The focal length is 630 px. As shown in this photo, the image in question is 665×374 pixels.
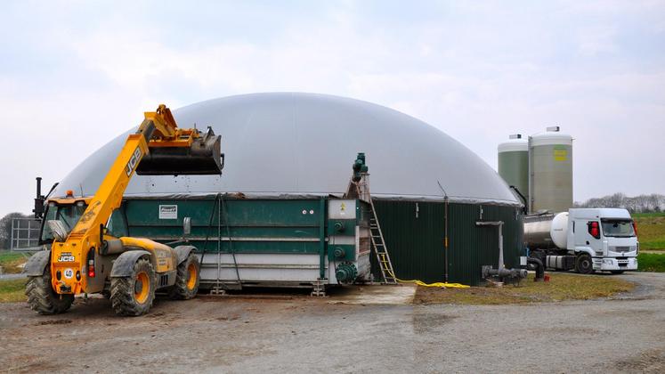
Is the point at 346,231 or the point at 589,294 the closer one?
the point at 346,231

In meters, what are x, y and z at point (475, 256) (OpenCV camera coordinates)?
(4.78, 2.30, 21.12)

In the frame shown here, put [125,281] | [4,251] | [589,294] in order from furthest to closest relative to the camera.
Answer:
1. [4,251]
2. [589,294]
3. [125,281]

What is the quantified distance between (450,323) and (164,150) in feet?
25.0

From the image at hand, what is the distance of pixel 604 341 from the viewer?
9.31 m

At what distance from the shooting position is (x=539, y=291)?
19078 millimetres

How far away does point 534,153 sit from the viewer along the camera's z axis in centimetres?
3778

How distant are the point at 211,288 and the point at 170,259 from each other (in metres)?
2.32

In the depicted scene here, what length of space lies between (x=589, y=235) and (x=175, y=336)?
2335 centimetres

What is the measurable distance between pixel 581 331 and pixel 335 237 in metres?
6.74

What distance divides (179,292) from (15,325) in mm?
4003

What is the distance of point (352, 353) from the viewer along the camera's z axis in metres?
8.57

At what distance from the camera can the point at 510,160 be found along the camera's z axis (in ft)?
133

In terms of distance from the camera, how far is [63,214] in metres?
13.6

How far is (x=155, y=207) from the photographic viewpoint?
16.6 m

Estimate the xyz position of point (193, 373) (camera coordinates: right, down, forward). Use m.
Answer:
(-1.66, 2.22, 7.56)

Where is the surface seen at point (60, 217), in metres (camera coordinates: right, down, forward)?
(-5.82, 0.66, 13.59)

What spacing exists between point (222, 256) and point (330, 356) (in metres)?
8.20

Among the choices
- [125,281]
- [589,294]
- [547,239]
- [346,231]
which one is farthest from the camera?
[547,239]

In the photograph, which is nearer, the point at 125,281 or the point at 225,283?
the point at 125,281

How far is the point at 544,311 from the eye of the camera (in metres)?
12.7

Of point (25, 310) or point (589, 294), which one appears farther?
point (589, 294)

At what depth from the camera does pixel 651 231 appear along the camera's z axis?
62.6 meters
